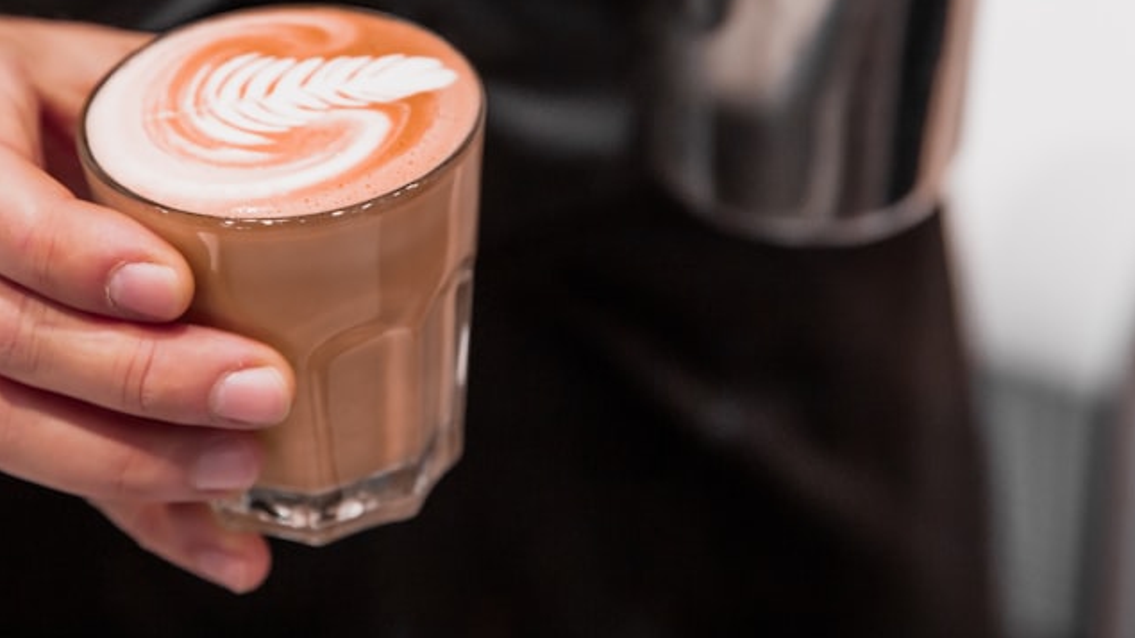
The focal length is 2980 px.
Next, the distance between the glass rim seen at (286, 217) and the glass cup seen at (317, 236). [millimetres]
Roughly 8mm.
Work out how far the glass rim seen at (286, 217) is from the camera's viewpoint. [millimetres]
Somewhere near 560mm.
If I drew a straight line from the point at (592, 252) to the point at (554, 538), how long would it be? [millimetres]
Looks like 95mm.
